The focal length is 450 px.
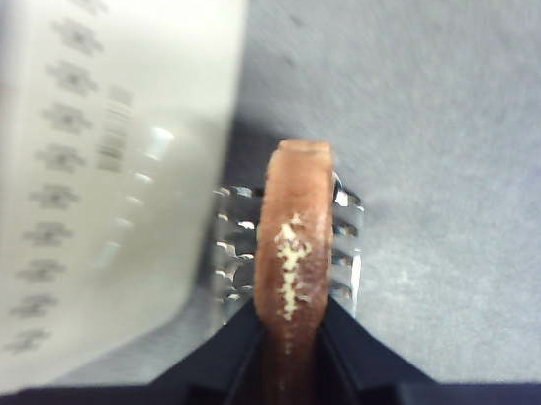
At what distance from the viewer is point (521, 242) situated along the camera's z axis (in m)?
0.248

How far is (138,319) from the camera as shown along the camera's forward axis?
24.7 cm

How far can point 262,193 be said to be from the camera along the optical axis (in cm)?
29.7

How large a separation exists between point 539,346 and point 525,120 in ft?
0.418

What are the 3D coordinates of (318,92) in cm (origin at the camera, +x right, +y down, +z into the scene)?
(3.1, -7.0, 28.4)

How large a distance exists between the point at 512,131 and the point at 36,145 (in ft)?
0.766

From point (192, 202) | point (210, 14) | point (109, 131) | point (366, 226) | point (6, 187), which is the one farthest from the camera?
point (366, 226)

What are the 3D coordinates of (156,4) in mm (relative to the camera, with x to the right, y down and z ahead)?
(-47, -82, 190)

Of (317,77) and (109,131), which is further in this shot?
(317,77)

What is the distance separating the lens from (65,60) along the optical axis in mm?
153

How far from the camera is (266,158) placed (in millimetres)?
297

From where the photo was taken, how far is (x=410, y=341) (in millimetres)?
270

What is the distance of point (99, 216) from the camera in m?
0.186

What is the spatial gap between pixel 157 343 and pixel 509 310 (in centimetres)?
23.6

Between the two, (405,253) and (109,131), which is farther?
(405,253)

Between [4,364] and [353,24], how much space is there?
9.76 inches

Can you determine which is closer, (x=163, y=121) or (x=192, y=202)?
(x=163, y=121)

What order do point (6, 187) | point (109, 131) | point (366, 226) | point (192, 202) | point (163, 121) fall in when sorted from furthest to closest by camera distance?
point (366, 226)
point (192, 202)
point (163, 121)
point (109, 131)
point (6, 187)

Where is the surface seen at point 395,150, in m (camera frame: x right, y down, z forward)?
(0.076, -0.032, 0.269)

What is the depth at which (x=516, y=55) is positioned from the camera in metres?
0.245

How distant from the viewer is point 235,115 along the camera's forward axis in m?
0.304

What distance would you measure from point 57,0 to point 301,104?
0.167m

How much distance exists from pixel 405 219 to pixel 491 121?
0.242 ft
